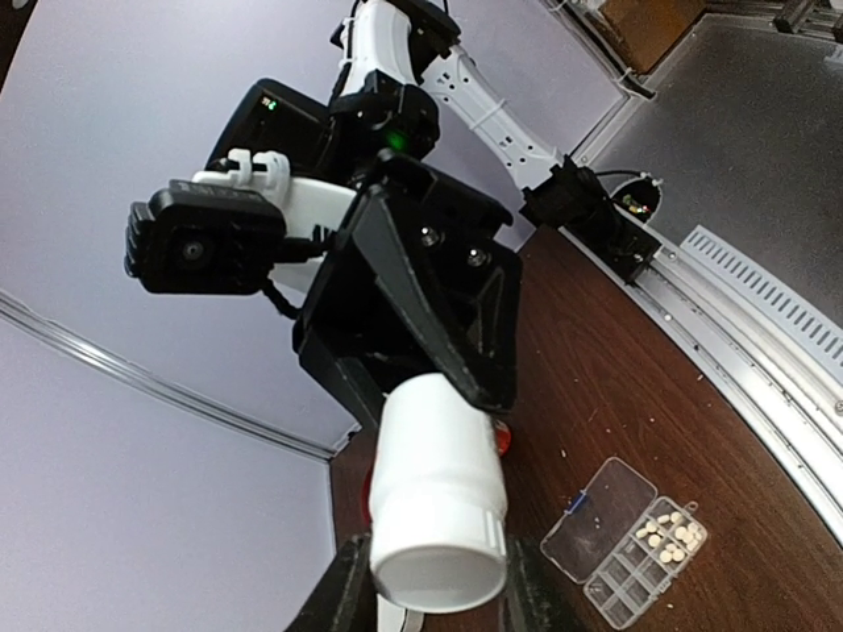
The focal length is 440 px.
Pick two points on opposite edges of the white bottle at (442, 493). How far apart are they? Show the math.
Physical span ≈ 3.0 cm
Opposite edges: (370, 493), (505, 493)
Span in pixels = 505 - 370 = 135 px
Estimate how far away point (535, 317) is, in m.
0.649
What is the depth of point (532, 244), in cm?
73.3
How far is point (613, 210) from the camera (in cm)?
55.3
